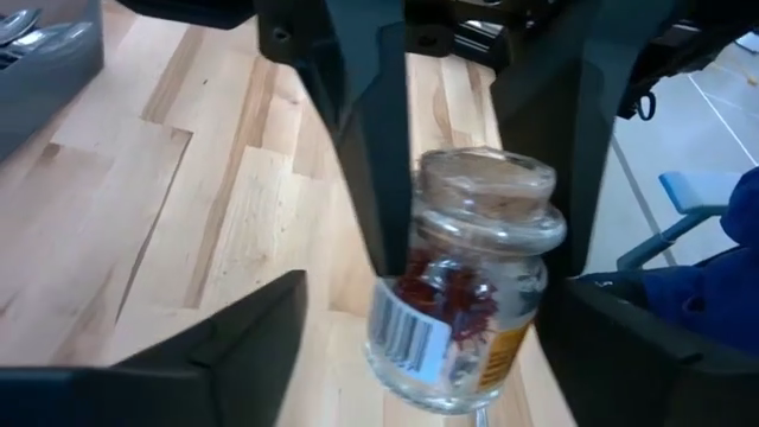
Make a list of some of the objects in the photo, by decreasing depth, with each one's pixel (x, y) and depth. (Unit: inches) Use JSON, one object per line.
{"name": "light blue chair", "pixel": [699, 197], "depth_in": 28.1}
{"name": "metal spoon", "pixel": [24, 45], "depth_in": 11.3}
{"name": "gray bin", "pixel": [37, 85], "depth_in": 10.4}

